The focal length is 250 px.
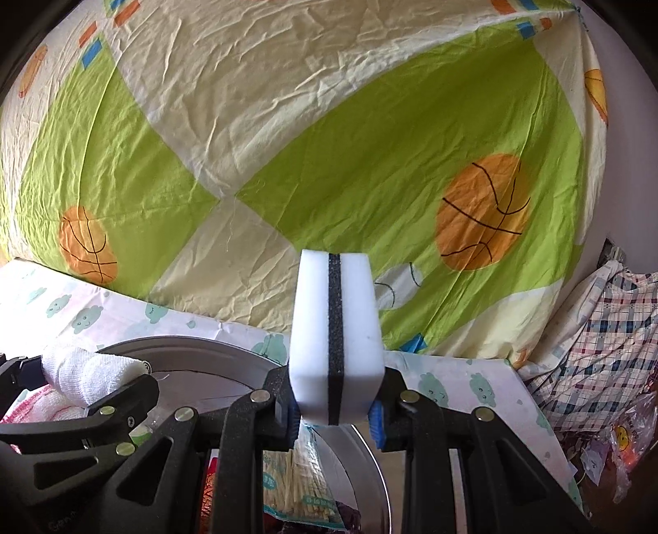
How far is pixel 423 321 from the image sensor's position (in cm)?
33.6

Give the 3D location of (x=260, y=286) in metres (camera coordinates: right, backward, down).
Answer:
(-0.091, -0.314, 0.005)

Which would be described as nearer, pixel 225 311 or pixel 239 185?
pixel 239 185

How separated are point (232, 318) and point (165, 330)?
0.100 m

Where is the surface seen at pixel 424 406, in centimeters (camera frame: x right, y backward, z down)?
(3.0, -7.2, 4.1)

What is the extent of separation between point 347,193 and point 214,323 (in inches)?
9.30

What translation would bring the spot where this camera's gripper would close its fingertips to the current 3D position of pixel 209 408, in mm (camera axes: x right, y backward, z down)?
(-120, -74, 86)

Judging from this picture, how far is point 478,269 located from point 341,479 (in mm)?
290

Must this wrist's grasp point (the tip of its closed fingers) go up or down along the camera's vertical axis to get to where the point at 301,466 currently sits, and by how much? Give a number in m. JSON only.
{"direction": "down", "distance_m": 0.084}

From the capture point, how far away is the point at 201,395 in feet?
0.688

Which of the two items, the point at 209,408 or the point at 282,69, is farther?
the point at 209,408

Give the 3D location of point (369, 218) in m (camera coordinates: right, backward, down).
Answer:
(0.042, -0.271, -0.071)

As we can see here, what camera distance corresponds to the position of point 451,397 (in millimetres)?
283

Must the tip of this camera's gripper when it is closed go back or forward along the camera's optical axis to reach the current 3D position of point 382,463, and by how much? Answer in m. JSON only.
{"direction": "forward", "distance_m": 0.065}

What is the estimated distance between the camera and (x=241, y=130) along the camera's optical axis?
0.645 feet

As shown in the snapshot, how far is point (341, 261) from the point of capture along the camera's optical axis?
0.094 meters

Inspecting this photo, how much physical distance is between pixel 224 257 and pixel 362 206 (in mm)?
173

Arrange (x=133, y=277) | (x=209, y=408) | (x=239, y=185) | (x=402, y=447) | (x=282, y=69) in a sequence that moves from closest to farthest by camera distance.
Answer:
(x=402, y=447)
(x=282, y=69)
(x=209, y=408)
(x=239, y=185)
(x=133, y=277)

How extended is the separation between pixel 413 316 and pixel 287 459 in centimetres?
25.1

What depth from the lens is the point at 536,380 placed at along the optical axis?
356 mm

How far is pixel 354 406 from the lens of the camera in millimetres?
79

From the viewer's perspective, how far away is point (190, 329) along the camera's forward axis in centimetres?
29.3

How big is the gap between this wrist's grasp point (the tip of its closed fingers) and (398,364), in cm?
22.9

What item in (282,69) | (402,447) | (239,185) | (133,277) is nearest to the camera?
(402,447)

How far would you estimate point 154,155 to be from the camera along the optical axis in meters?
0.193

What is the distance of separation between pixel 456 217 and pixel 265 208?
0.708 feet

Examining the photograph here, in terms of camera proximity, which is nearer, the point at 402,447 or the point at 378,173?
the point at 402,447
